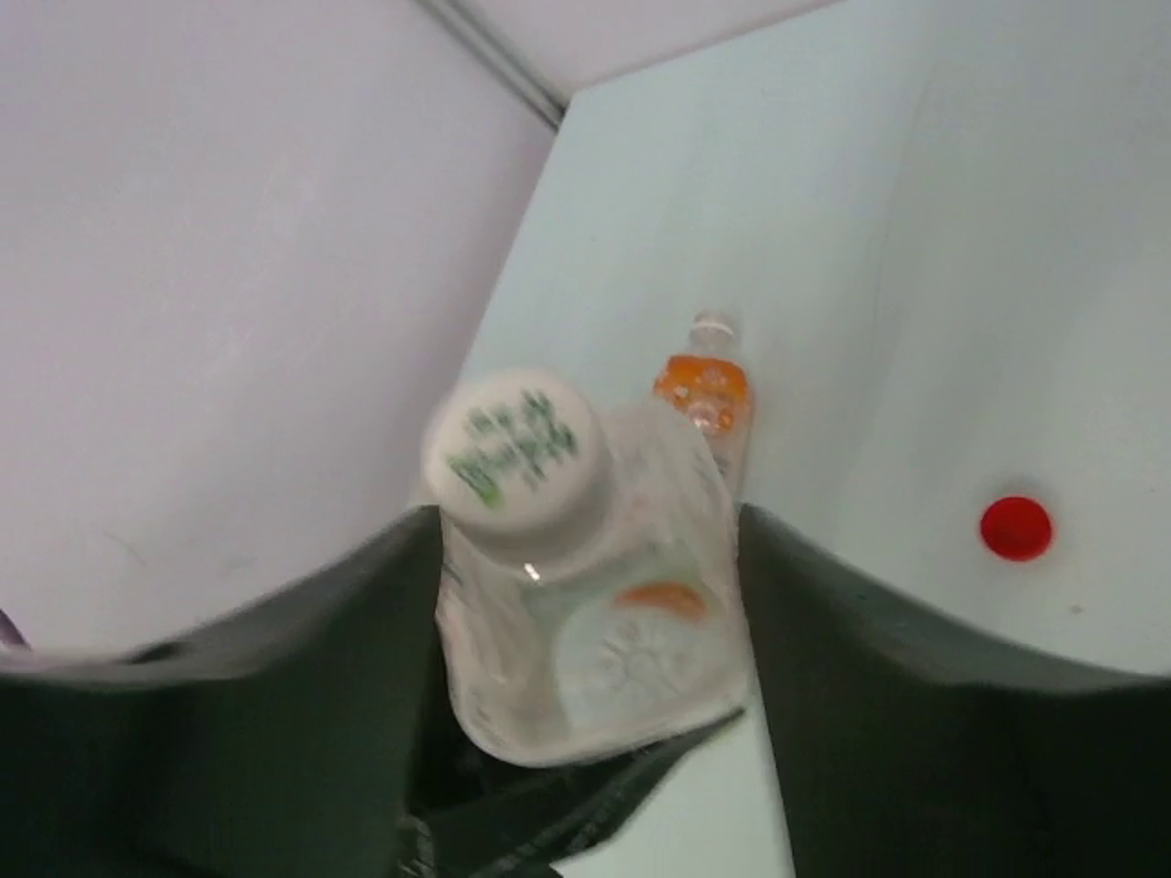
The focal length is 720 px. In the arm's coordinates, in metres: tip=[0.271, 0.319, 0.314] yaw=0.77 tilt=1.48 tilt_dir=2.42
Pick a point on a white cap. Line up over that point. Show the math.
White cap: at (515, 452)
Spot straight below the gripper: (587, 524)
Gap right in the image ≈ 0.013 m, ignoring height (the point only appears left of the landing spot because of the viewpoint)
Gap up in the image ≈ -0.002 m
Image right, in the arm's axes = (cos(yaw), sin(yaw)) = (cos(0.77), sin(0.77)) = (0.718, 0.696)
Image up, in the arm's axes = (-sin(yaw), cos(yaw)) = (-0.696, 0.718)
Move = gap right × image right + gap up × image up = 0.013 × (0.718, 0.696) + (-0.002) × (-0.696, 0.718) = (0.011, 0.008) m
New position = tip + move = (0.271, 0.319) + (0.011, 0.008) = (0.282, 0.327) m
Length of the move = √(0.011² + 0.008²) = 0.014 m
Lined up already (within 0.02 m)? 0.014 < 0.02, so yes
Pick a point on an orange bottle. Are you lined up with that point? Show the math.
Orange bottle: at (701, 379)
Spot straight below the gripper: (587, 524)
Gap right in the image ≈ -0.107 m, ignoring height (the point only appears right of the landing spot because of the viewpoint)
Gap up in the image ≈ 0.222 m
Image right, in the arm's axes = (cos(yaw), sin(yaw)) = (cos(0.77), sin(0.77)) = (0.718, 0.696)
Image up, in the arm's axes = (-sin(yaw), cos(yaw)) = (-0.696, 0.718)
Move = gap right × image right + gap up × image up = -0.107 × (0.718, 0.696) + 0.222 × (-0.696, 0.718) = (-0.231, 0.085) m
New position = tip + move = (0.271, 0.319) + (-0.231, 0.085) = (0.040, 0.404) m
Length of the move = √((-0.231)² + 0.085²) = 0.246 m
Lined up (within 0.02 m)? 0.246 ≥ 0.02, so no
